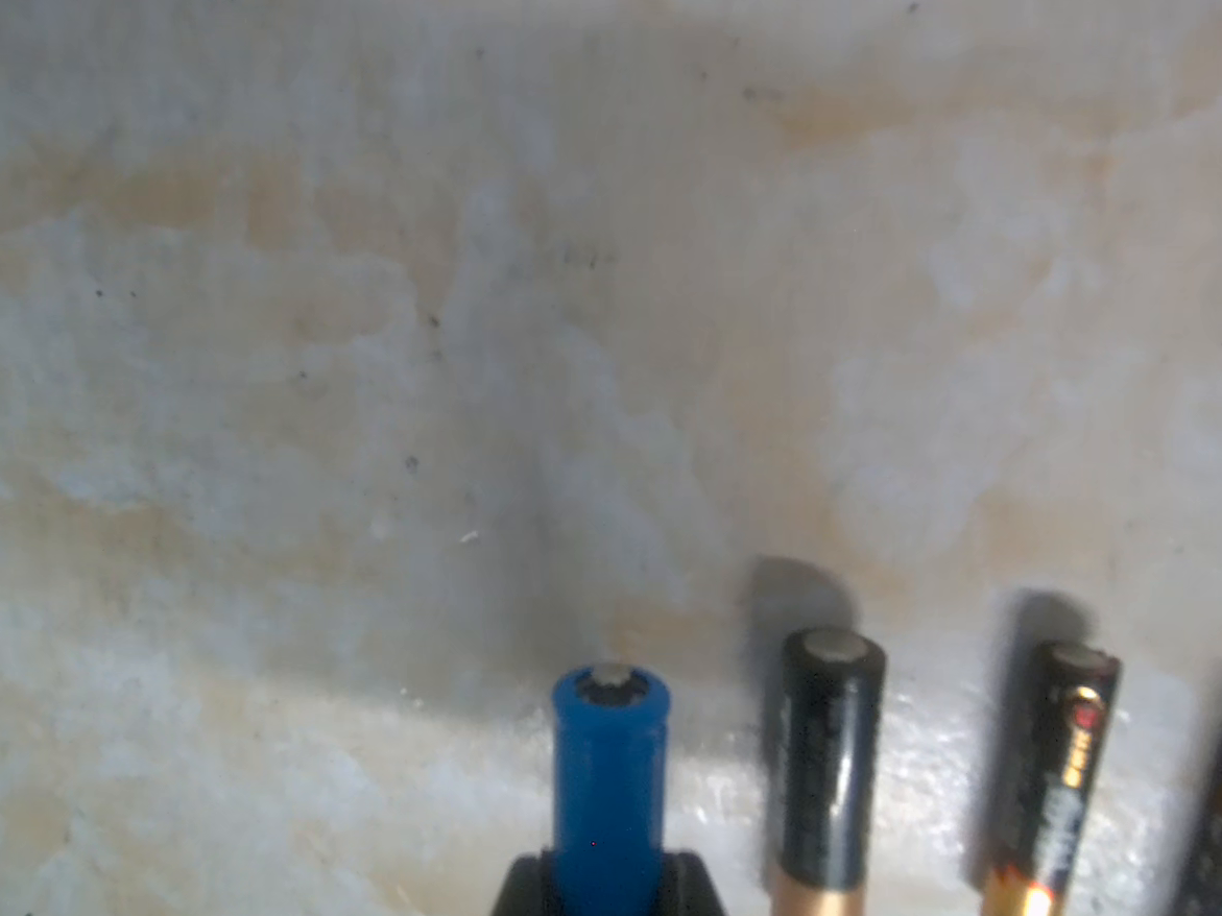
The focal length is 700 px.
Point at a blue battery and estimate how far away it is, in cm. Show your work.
Position in the image: (611, 703)
Edges: (554, 876), (659, 876)
Apparent size = 659 - 554 = 105 px
Actual size ~ 1.2 cm
Distance from the camera = focal length * actual size / apparent size = 700 * 1.2 / 105 = 8.0 cm
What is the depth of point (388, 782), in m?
0.122
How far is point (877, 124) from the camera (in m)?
0.090
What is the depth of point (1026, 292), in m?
0.092
